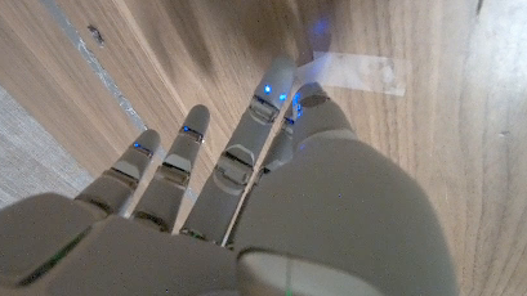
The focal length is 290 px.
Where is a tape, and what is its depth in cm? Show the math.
Position in the image: (361, 72)
Endpoints: (300, 68), (405, 77)
Span in pixels = √((405 − 300)² + (77 − 68)²) = 105 px
True span ≈ 5.2 cm
Depth = focal length × true span / span in pixels = 290 × 5.2 / 105 = 14.4 cm
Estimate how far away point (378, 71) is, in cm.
14.2
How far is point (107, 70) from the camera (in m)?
0.25
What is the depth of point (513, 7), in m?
0.10
